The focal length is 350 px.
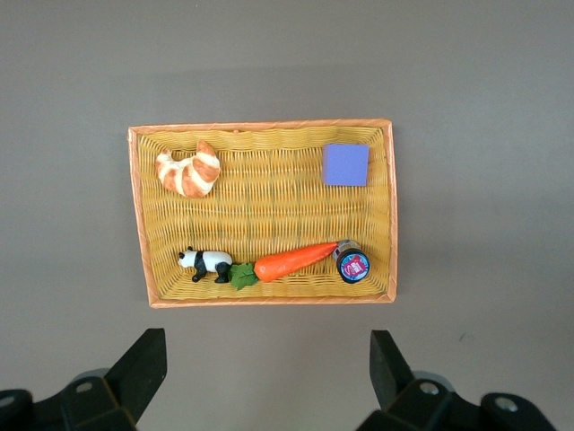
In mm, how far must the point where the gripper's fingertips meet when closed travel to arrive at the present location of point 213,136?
428

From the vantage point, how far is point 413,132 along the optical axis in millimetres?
575

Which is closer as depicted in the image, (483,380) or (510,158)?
(510,158)

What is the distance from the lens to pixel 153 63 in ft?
1.837

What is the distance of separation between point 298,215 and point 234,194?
4.43 inches

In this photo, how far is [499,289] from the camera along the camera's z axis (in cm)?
61.2

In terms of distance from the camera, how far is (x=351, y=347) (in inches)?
24.69

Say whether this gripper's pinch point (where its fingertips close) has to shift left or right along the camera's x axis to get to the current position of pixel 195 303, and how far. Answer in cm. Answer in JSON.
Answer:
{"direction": "left", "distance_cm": 13.8}

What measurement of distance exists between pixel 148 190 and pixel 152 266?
0.121m

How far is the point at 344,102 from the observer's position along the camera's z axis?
568mm

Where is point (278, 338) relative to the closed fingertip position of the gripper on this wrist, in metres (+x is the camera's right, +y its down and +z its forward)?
(-0.010, 0.153, 0.461)

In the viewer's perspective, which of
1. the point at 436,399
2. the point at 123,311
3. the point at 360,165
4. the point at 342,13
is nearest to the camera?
the point at 436,399

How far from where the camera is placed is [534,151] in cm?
57.8

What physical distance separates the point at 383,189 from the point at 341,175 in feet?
0.248

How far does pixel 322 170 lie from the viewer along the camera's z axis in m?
0.554

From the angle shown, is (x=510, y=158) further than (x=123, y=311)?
No

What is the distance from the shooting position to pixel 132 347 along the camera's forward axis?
0.130m

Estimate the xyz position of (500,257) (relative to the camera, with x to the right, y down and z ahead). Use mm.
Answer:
(369, 66, 604)

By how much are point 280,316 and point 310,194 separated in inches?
8.81

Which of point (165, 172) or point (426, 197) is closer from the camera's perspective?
point (165, 172)

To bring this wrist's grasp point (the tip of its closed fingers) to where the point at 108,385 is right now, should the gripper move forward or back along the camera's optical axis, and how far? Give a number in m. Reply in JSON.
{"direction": "back", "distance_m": 0.055}

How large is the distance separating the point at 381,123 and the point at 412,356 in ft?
1.373

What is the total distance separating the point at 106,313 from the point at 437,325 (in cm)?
59.5

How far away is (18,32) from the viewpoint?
55.4cm

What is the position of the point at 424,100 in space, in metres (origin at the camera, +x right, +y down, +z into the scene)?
(0.221, -0.195, 0.567)

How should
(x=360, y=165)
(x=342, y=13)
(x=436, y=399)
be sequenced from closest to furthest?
1. (x=436, y=399)
2. (x=360, y=165)
3. (x=342, y=13)

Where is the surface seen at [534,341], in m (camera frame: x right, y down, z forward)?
(0.443, 0.222, 0.625)
